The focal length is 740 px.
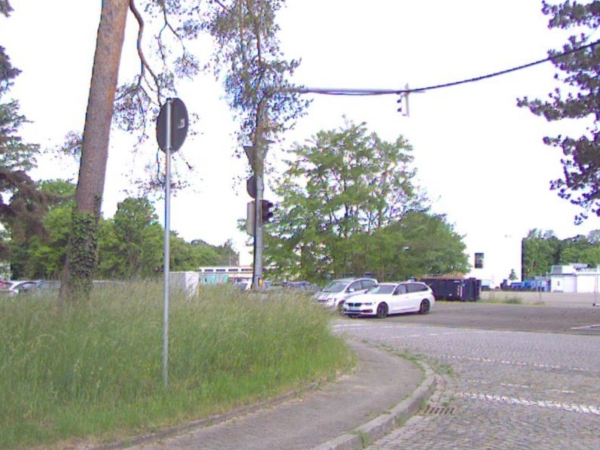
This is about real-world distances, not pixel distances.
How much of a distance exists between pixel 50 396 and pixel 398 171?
4167 cm

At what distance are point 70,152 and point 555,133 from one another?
655 inches

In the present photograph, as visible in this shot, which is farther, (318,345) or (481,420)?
(318,345)

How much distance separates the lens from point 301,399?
895cm

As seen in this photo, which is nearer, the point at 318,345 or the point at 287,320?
the point at 287,320

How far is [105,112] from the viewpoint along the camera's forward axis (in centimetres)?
1423

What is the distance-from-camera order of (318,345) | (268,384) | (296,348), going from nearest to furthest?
(268,384) < (296,348) < (318,345)

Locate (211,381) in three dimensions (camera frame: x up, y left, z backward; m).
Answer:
(-1.69, 0.99, -8.23)

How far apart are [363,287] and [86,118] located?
20.7 meters

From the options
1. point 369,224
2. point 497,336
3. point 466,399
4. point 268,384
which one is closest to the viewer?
point 268,384

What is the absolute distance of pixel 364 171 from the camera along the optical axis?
1644 inches

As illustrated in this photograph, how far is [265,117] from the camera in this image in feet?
48.4

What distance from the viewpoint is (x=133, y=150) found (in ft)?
53.2

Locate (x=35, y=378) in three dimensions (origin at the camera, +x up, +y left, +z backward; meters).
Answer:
(-1.52, 2.72, -7.27)

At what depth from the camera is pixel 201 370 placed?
856cm

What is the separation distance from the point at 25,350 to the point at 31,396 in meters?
0.72

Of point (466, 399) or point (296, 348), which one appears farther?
point (296, 348)

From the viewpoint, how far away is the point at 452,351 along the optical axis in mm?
16445

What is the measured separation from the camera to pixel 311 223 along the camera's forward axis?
3981 cm

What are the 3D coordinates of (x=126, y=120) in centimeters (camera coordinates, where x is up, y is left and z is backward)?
(227, 389, -1634)

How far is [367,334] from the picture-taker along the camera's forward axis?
20628 mm

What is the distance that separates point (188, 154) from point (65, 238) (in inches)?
143

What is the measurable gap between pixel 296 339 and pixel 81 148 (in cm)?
576
